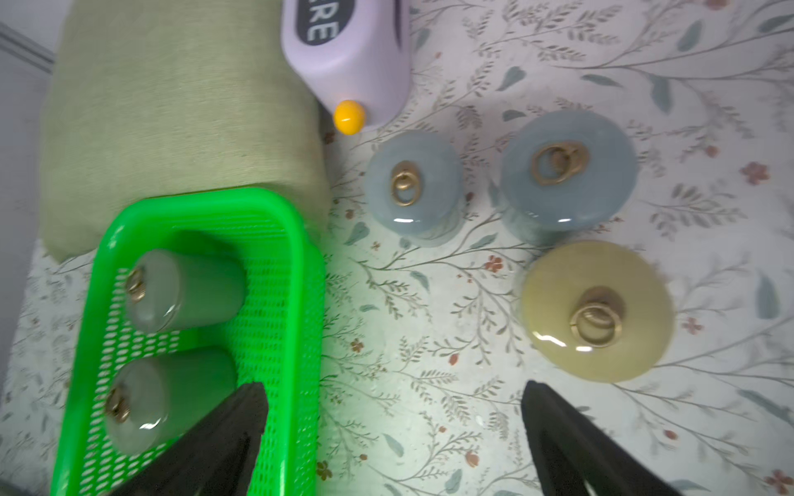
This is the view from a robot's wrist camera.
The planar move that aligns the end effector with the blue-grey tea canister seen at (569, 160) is 4.3 inches to the right and 2.1 inches up.
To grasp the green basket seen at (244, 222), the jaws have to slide left.
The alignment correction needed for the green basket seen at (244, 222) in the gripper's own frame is 6.4 inches to the left and 1.0 inches down.
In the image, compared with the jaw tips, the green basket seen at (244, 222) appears higher.
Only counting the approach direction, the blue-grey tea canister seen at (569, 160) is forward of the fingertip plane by 4.6 inches.
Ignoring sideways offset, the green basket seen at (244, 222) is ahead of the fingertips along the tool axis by 8.3 inches.
